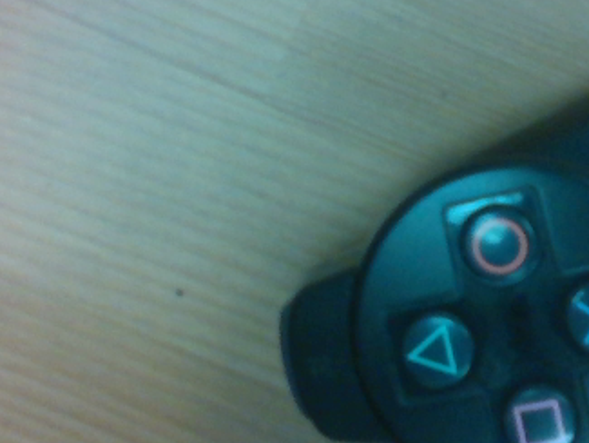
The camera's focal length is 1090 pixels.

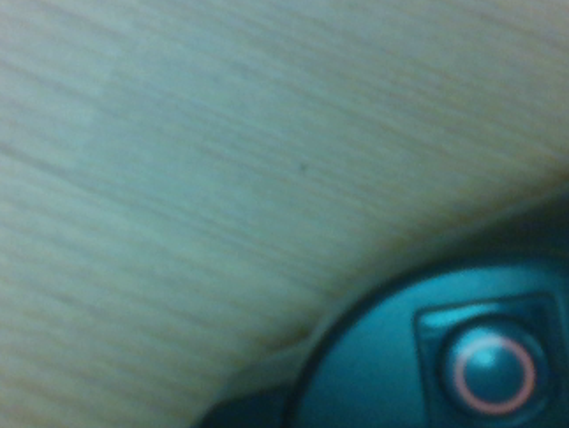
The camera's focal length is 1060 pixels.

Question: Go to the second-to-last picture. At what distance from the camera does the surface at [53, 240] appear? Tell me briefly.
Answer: Looks like 19.6cm.

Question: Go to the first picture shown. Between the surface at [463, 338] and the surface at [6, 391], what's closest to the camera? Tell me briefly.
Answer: The surface at [463, 338] is closest.

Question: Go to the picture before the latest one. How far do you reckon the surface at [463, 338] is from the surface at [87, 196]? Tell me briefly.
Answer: 7.5cm or so.

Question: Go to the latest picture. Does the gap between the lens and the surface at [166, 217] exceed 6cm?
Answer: Yes.

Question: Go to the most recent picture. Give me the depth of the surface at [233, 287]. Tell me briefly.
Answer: Close to 13.4cm.

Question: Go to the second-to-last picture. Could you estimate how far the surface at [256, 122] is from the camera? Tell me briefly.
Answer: It's 19.3cm away.

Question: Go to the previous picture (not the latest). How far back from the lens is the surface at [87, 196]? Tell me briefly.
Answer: Approximately 19.5cm.

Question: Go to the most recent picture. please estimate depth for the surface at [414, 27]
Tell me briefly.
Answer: Estimated at 13.3cm.

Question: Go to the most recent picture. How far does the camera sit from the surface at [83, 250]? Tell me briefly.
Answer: About 13.4cm.

